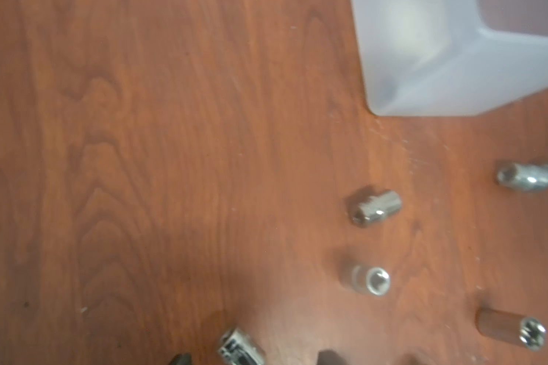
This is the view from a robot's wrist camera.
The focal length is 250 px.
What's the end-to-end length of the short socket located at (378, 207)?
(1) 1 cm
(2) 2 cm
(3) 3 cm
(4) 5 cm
(3) 3 cm
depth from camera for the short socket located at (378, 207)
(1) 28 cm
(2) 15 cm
(2) 15 cm
